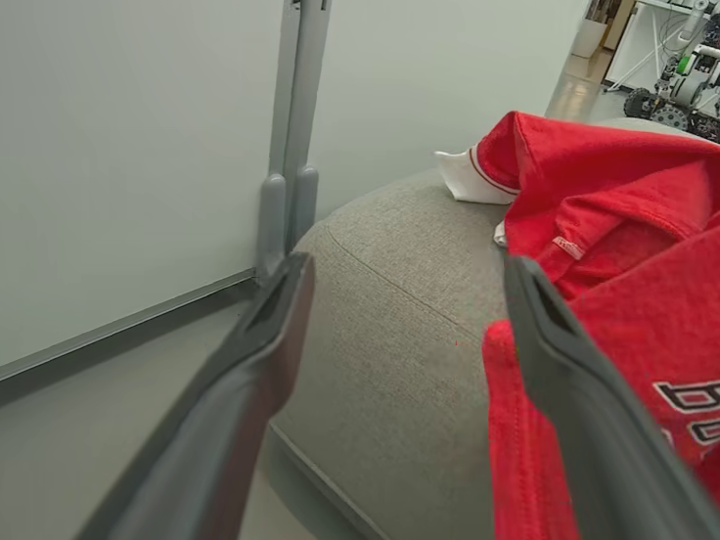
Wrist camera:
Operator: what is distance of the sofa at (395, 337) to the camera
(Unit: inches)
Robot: Along the camera's viewing axis, the sofa at (395, 337) is 14.3 in out.
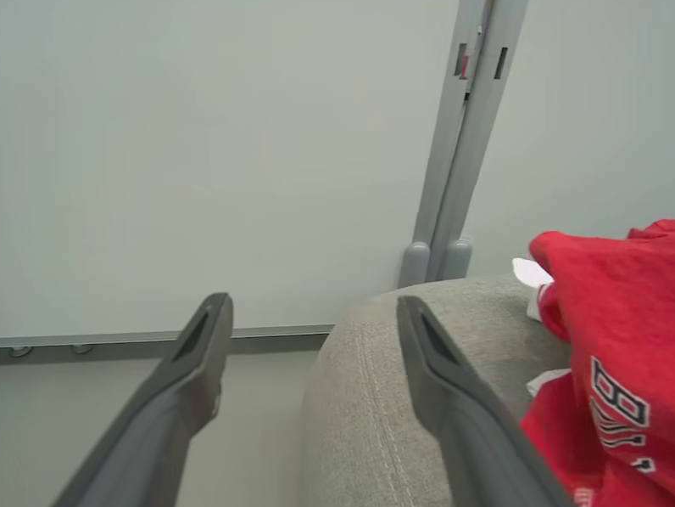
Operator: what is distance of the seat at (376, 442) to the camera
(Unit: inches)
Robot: Along the camera's viewing axis, the seat at (376, 442) is 9.8 in out.
